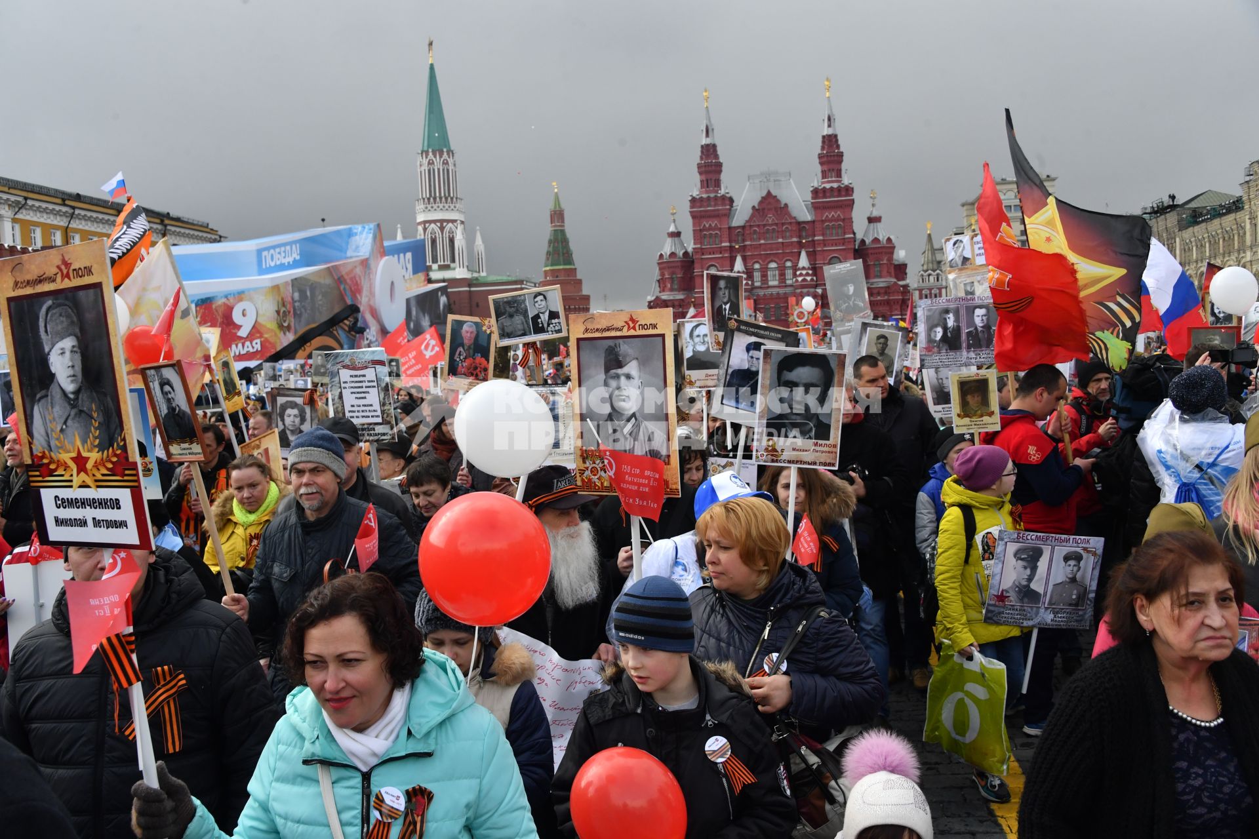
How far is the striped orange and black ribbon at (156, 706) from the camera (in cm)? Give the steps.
Endpoints: (173, 666), (129, 739)
True size ~ 24.6 cm
Apparent size = sqrt((173 - 129)**2 + (739 - 666)**2) = 85 px
Focal length ~ 1010 px
Depth = focal length * true size / apparent size = 1010 * 24.6 / 85 = 292.3 cm
